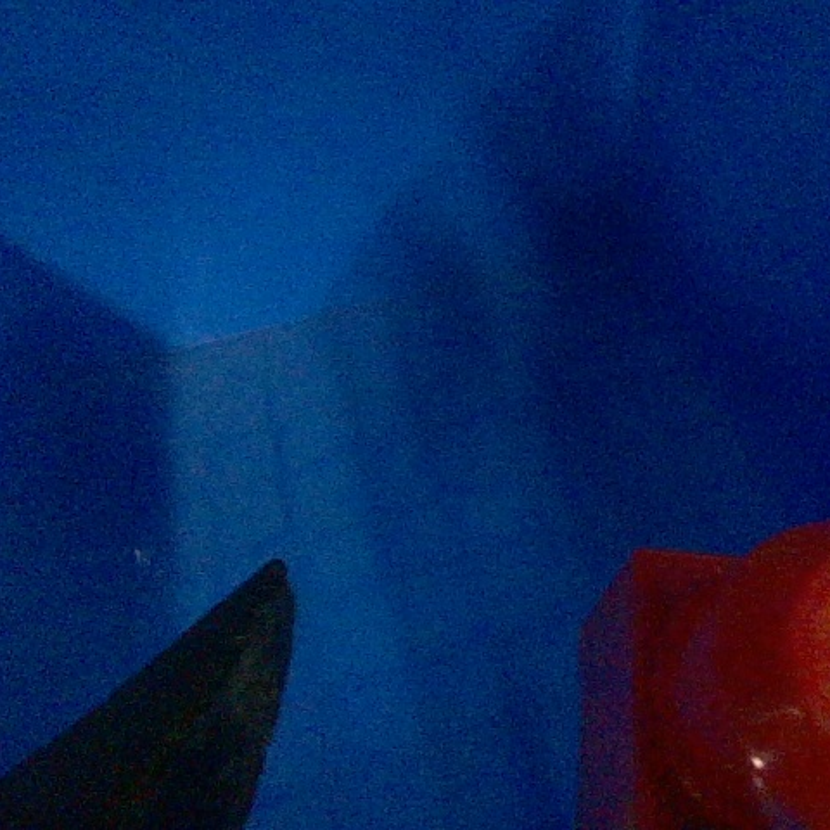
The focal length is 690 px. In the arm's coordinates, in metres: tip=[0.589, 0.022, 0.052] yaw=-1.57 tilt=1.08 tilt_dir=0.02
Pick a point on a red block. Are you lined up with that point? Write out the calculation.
Red block: at (813, 694)
Going straight down, the gripper lands at: (518, 736)
Error right in the image ≈ 0.026 m
Error up in the image ≈ -0.019 m, after correcting for the viewing angle (in raw pixels, the point is above the landing spot)
Image right, in the arm's axes = (cos(yaw), sin(yaw)) = (cos(-1.57), sin(-1.57)) = (0.001, -1.000)
Image up, in the arm's axes = (-sin(yaw), cos(yaw)) = (1.000, 0.001)
Move = error right × image right + error up × image up = 0.026 × (0.001, -1.000) + (-0.019) × (1.000, 0.001) = (-0.019, -0.026) m
Target = tip + move = (0.589, 0.022) + (-0.019, -0.026) = (0.570, -0.004) m
Distance to move = √((-0.019)² + (-0.026)²) = 0.032 m
Lined up (within 0.02 m)? 0.032 ≥ 0.02, so no
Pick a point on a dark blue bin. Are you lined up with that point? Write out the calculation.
Dark blue bin: at (434, 260)
Going straight down, the gripper lands at: (518, 736)
Error right in the image ≈ -0.039 m
Error up in the image ≈ 0.224 m
Image right, in the arm's axes = (cos(yaw), sin(yaw)) = (cos(-1.57), sin(-1.57)) = (0.001, -1.000)
Image up, in the arm's axes = (-sin(yaw), cos(yaw)) = (1.000, 0.001)
Move = error right × image right + error up × image up = -0.039 × (0.001, -1.000) + 0.224 × (1.000, 0.001) = (0.224, 0.039) m
Target = tip + move = (0.589, 0.022) + (0.224, 0.039) = (0.813, 0.061) m
Distance to move = √(0.224² + 0.039²) = 0.227 m
Lined up (within 0.02 m)? 0.227 ≥ 0.02, so no
